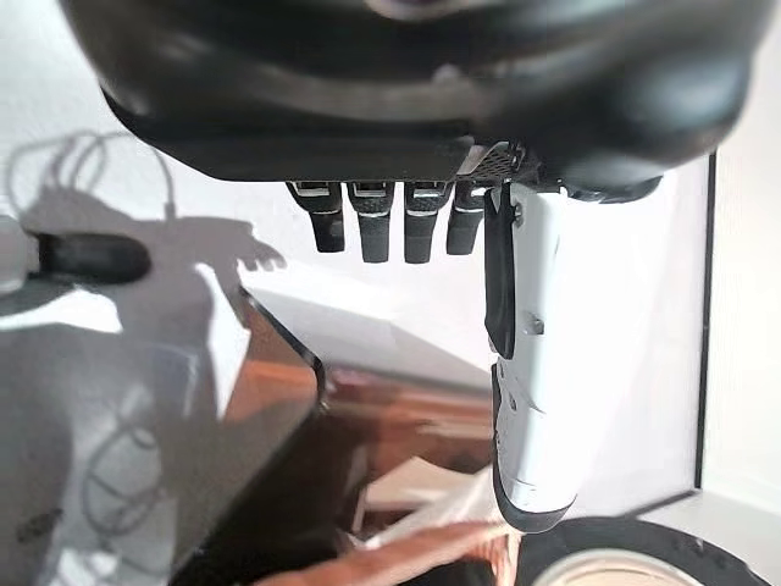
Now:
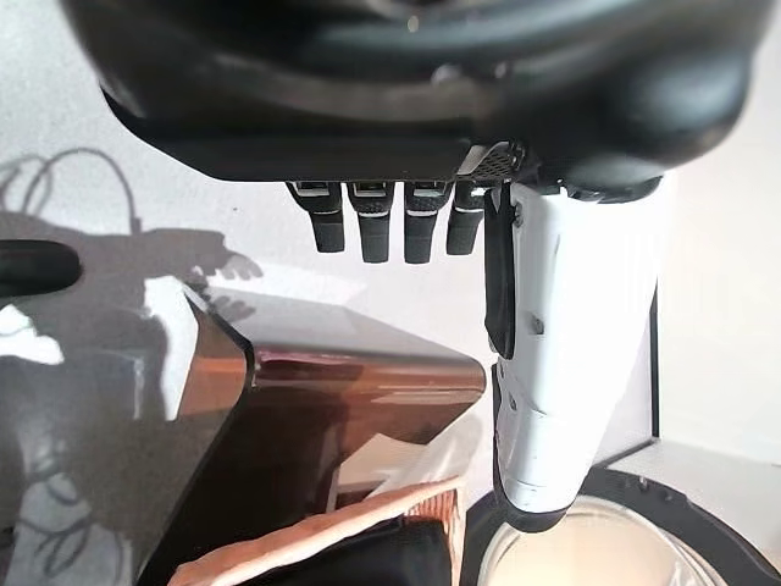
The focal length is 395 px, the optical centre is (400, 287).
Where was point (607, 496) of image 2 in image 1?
[656, 554]
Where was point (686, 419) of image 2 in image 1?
[732, 472]
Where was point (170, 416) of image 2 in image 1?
[218, 417]
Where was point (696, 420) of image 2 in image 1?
[743, 474]
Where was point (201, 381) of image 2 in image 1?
[249, 384]
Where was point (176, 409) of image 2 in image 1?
[224, 410]
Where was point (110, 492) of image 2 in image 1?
[154, 485]
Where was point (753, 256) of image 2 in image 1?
out of view
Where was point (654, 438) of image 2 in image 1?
[695, 490]
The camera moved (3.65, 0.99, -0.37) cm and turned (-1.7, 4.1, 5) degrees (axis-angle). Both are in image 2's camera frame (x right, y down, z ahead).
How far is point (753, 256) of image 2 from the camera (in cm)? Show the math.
Same point in image 1: out of view, so can't triangulate
Depth ≈ 116.5 cm
